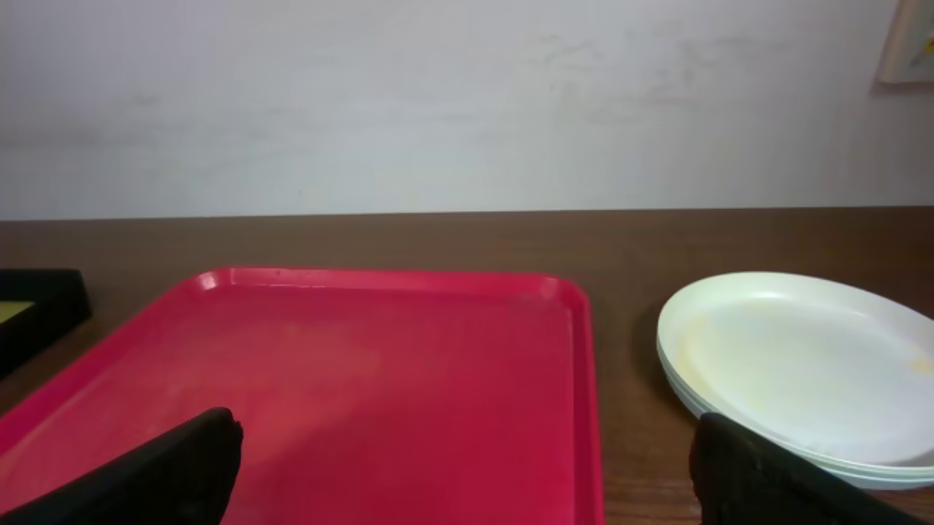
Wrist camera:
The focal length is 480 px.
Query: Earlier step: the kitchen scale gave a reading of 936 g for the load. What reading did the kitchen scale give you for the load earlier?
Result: The kitchen scale read 936 g.
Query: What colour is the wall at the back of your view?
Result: White or pale grey
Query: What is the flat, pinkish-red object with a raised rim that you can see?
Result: A tray
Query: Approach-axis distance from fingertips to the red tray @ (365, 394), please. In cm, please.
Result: 20.3 centimeters.
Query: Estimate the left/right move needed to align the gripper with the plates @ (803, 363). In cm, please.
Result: 24.0 centimeters right.
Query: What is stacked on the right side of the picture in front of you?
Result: White plates
